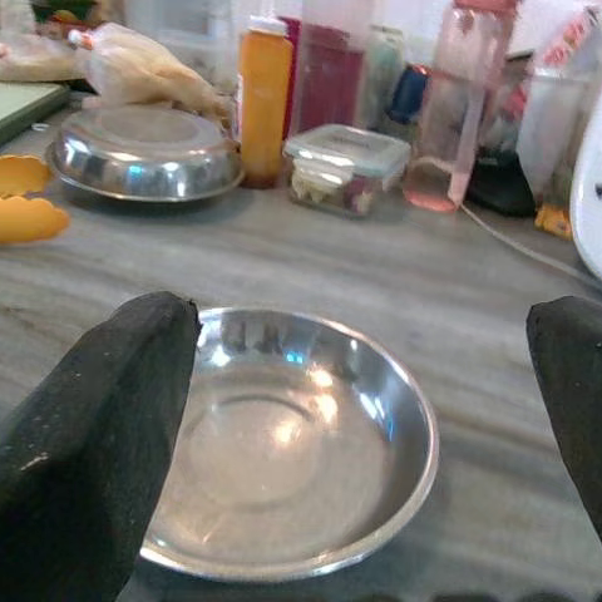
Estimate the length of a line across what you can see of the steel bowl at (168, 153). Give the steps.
True size ≈ 16.7 cm
Opposite edges: (48, 153), (237, 153)
Size in pixels = 237 − 48 = 189 px
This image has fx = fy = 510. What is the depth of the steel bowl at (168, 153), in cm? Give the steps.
Depth = focal length × true size / size in pixels = 510 × 16.7 / 189 = 45.1 cm
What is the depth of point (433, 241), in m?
0.51
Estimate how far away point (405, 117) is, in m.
0.67
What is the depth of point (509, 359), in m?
0.35
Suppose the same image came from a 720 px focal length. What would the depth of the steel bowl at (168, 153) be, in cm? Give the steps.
Depth = focal length × true size / size in pixels = 720 × 16.7 / 189 = 63.6 cm
